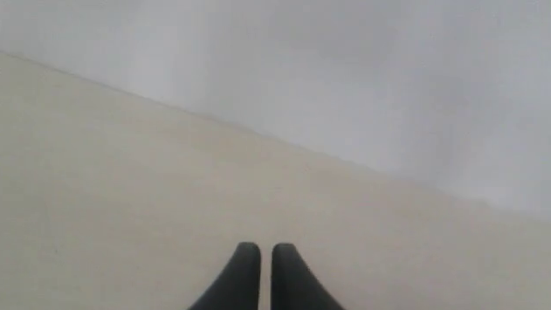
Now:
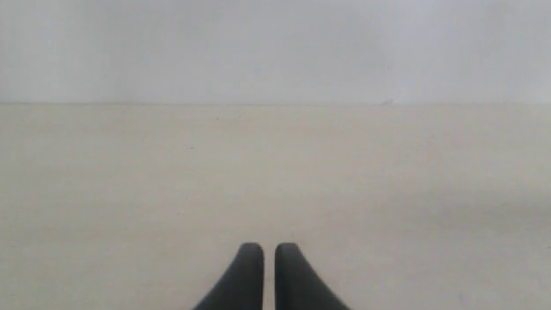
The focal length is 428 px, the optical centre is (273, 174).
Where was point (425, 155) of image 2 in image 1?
[516, 291]
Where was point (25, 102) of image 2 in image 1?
[140, 112]
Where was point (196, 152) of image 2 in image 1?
[281, 210]
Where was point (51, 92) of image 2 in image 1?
[165, 109]
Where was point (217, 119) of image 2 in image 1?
[307, 181]
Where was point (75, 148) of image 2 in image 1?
[172, 171]
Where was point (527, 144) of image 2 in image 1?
out of view
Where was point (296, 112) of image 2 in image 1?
[386, 197]
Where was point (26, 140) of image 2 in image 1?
[131, 149]
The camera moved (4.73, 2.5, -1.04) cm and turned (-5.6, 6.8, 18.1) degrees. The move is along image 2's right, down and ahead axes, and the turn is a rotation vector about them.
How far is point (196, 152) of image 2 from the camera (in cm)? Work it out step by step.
Match in image 1: (281, 210)
Lens distortion: small
Without the rotation = (281, 210) rotated by (5.6, -6.8, -18.1) degrees = (235, 172)
Parallax in x = 235 - 196 = 39 px
Pixels from centre = 235 - 273 = -38 px
Depth = (focal length * move right - pixels from centre * move ahead) / parallax = (428 * 4.73 - (-38) * (-1.04)) / 39 = (2024.44 - 39.52) / 39 = 1984.92 / 39 = 50.9 cm
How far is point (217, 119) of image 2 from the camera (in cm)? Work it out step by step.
Match in image 1: (307, 181)
Lens distortion: small
Without the rotation = (307, 181) rotated by (5.6, -6.8, -18.1) degrees = (251, 137)
Parallax in x = 251 - 217 = 34 px
Pixels from centre = 251 - 273 = -22 px
Depth = (focal length * move right - pixels from centre * move ahead) / parallax = (428 * 4.73 - (-22) * (-1.04)) / 34 = (2024.44 - 22.88) / 34 = 2001.56 / 34 = 58.9 cm
